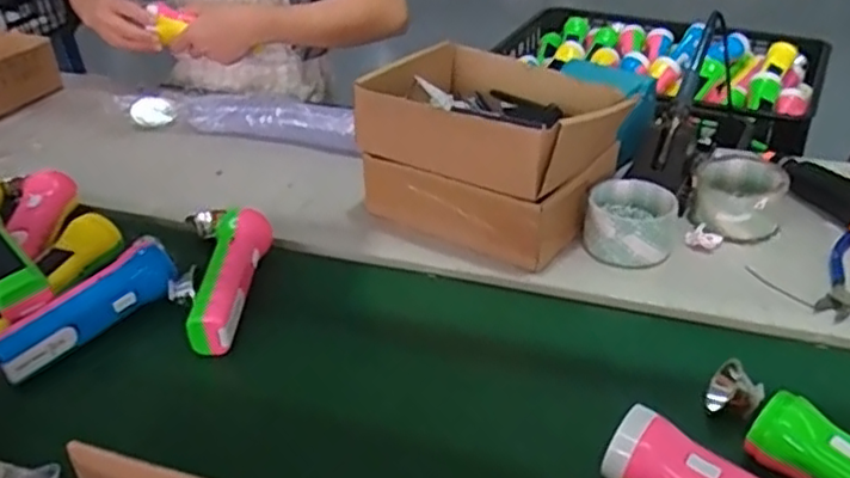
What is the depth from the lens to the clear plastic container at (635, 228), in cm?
72.5
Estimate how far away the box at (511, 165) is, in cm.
76.9
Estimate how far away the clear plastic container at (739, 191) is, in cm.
75.6
